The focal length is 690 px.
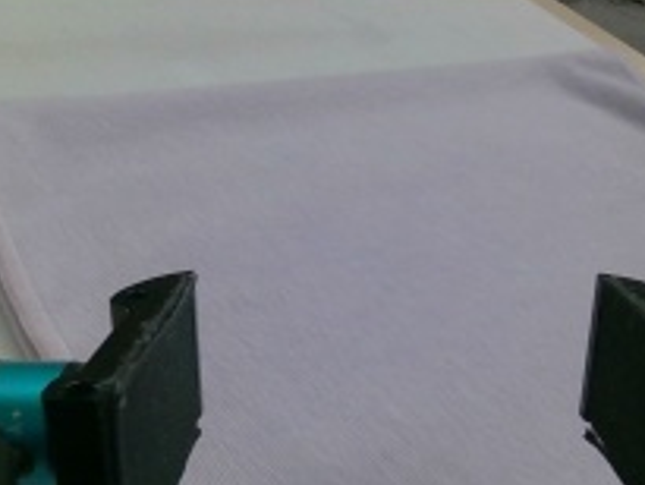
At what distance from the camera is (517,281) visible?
0.26 m

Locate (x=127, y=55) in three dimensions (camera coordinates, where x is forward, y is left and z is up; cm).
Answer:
(30.6, 8.6, 8.2)

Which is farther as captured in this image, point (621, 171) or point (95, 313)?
point (621, 171)

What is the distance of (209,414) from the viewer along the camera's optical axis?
0.18 meters

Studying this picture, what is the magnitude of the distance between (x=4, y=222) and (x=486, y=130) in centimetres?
22.9

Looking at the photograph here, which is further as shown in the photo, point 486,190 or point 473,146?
point 473,146

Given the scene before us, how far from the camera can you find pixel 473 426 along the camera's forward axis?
195 millimetres

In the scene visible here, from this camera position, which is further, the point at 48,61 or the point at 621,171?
the point at 621,171

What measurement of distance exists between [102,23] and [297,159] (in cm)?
12.1

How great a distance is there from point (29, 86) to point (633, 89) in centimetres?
35.8

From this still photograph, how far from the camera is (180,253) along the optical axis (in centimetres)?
21.9

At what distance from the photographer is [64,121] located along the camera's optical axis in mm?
256

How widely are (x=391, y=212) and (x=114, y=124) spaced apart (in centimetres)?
11.1

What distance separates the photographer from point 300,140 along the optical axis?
0.29 meters

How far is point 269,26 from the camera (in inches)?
14.44

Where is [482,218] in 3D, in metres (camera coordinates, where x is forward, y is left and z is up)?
(0.281, -0.066, 0.009)

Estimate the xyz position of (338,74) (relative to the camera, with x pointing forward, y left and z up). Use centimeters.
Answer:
(34.8, -0.8, 8.3)

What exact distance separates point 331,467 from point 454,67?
0.918 feet

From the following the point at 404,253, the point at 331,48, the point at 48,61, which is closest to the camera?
the point at 404,253

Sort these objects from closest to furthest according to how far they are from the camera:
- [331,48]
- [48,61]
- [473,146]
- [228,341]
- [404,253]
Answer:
[228,341], [404,253], [48,61], [473,146], [331,48]

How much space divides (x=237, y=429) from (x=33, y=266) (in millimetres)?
78

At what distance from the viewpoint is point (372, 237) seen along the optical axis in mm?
251

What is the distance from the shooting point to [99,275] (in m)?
0.20
